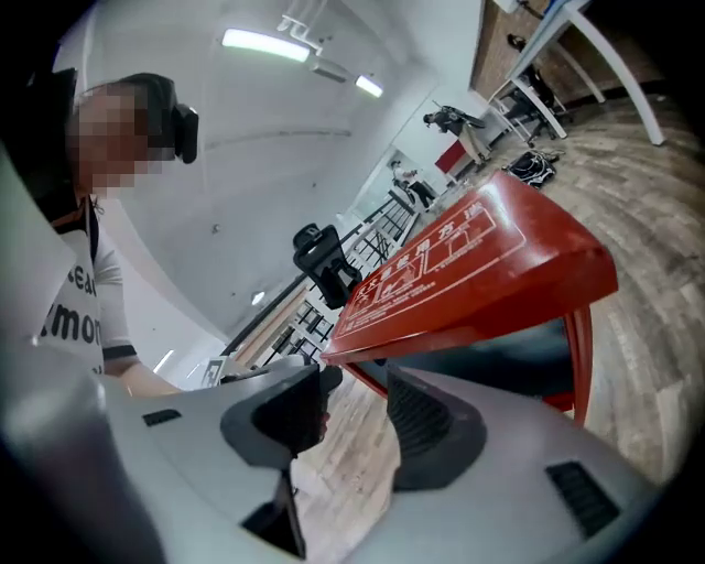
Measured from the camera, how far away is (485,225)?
121 mm

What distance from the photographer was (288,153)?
10.348ft

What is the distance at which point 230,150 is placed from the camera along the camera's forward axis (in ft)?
6.61

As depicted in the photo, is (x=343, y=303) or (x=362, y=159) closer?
(x=343, y=303)

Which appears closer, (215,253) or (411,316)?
(411,316)

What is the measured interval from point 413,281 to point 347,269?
1.40 meters

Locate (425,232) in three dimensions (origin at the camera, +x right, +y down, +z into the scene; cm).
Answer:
(11.1, -7.9, 22.8)

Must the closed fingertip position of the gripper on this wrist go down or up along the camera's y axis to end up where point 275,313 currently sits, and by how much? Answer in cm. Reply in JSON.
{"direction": "down", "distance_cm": 12.6}

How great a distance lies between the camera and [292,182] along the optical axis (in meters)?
4.07

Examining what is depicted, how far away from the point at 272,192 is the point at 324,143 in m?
2.00

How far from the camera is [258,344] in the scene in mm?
886

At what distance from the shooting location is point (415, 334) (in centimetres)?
13.1

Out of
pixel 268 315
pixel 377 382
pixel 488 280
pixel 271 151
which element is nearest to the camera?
pixel 488 280

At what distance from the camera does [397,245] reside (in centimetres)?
288.0

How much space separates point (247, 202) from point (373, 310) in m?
4.44

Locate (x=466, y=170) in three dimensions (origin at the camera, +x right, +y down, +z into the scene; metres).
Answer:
(2.967, -2.981, 3.246)

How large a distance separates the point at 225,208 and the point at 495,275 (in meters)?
4.30

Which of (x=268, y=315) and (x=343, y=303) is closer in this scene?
(x=343, y=303)

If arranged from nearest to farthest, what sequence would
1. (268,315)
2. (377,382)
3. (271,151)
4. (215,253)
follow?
1. (377,382)
2. (268,315)
3. (271,151)
4. (215,253)

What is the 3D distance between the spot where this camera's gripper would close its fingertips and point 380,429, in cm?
82.8

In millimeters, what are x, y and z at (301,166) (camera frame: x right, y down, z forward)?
(-1346, -3242, 3852)

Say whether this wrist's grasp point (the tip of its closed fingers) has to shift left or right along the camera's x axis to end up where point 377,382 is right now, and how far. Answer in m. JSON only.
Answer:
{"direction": "right", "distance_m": 0.058}

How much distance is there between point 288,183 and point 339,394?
4893mm

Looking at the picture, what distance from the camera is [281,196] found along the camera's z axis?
4.15 meters

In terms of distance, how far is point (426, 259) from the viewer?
18.6cm

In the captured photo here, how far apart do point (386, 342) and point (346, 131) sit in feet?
19.88

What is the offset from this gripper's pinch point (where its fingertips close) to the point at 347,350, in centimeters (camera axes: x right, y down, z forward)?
(0.4, 1.2, 5.4)
